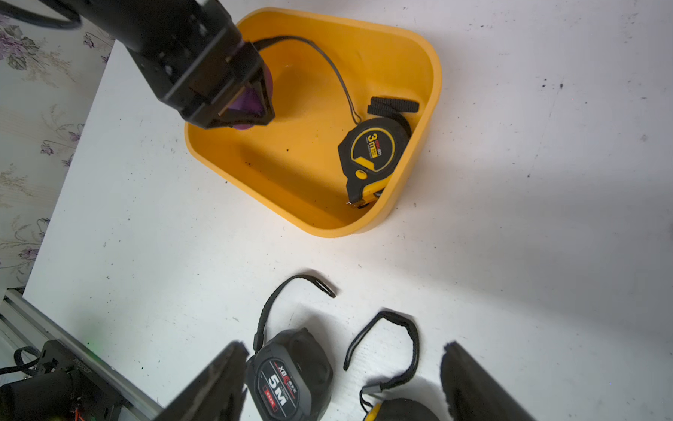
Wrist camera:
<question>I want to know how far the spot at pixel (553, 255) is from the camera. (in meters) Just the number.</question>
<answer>0.183</answer>
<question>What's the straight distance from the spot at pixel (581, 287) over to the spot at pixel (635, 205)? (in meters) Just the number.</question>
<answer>0.064</answer>
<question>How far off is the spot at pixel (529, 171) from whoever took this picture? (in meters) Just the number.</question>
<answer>0.200</answer>
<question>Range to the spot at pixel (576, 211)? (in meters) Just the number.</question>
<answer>0.184</answer>
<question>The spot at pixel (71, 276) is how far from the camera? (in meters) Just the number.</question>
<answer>0.412</answer>
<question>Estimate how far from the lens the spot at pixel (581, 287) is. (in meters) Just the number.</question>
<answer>0.174</answer>
